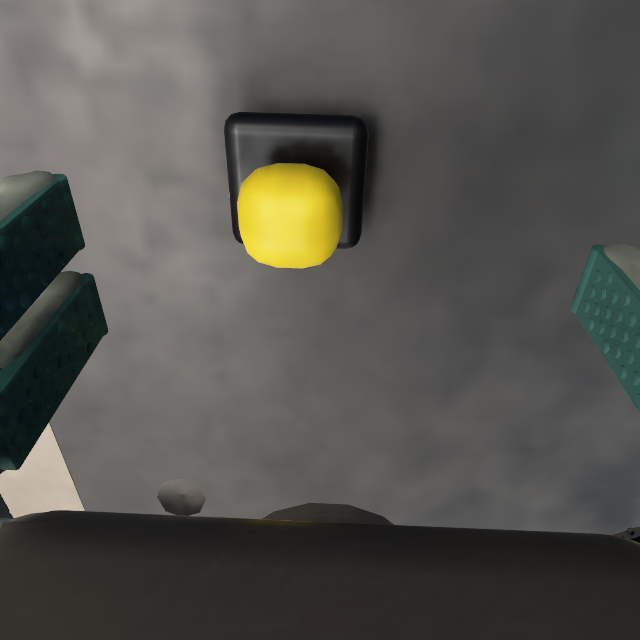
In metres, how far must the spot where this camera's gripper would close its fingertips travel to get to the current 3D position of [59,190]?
0.064

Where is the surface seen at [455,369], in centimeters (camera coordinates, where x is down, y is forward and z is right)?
(2.4, 26.1, 6.6)

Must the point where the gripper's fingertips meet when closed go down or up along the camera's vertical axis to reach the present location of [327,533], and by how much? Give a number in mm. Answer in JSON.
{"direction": "down", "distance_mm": 22}

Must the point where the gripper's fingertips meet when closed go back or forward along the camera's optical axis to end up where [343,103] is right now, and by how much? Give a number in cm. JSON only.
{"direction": "forward", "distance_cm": 5.7}

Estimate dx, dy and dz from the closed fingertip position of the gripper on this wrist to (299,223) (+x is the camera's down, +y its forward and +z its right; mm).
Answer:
(-16, 29, -9)

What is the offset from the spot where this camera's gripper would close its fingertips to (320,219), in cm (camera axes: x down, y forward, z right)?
(-1.7, 2.9, -0.3)

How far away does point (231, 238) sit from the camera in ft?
0.732

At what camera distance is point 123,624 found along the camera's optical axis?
0.020 meters

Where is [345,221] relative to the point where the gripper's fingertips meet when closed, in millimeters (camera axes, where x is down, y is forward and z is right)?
(-23, 65, 6)

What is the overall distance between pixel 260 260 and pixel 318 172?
0.034 metres

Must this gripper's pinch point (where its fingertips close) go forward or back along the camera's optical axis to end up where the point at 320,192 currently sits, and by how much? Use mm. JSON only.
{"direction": "forward", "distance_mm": 28}

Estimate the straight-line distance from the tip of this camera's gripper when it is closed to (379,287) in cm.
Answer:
10.5

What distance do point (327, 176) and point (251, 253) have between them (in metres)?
0.034

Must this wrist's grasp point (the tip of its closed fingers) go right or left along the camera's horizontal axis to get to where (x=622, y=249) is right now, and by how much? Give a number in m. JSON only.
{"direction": "right", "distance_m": 0.065}

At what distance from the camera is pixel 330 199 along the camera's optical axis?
0.162 meters

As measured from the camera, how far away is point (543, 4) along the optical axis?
0.169 metres

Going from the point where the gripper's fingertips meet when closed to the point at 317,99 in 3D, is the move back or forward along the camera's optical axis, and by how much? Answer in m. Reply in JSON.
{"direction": "forward", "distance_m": 0.057}

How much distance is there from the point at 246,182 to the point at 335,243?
3.4 centimetres

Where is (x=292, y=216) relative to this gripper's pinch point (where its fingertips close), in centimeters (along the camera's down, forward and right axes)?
(-1.8, 2.8, -1.1)

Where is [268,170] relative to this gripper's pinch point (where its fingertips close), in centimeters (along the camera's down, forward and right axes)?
(-3.2, 3.1, -1.9)
